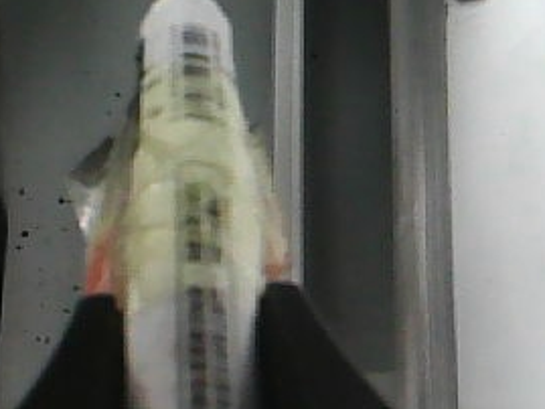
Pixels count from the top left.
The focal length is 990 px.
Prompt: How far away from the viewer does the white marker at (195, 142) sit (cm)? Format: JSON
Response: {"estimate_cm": 12.2}

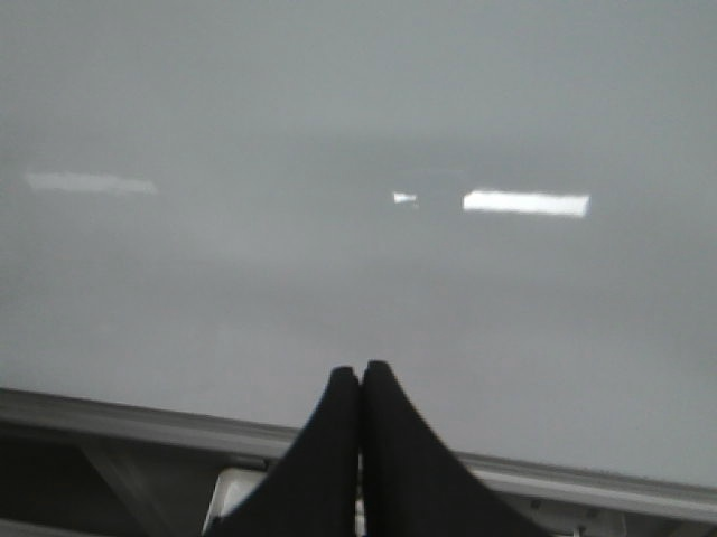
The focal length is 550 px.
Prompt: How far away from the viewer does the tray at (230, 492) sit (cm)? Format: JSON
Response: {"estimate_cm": 42.5}

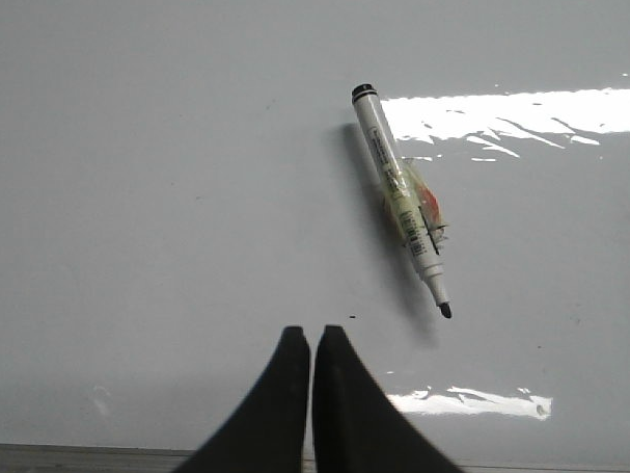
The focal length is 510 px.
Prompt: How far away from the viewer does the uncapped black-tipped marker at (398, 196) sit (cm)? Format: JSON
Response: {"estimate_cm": 26.8}

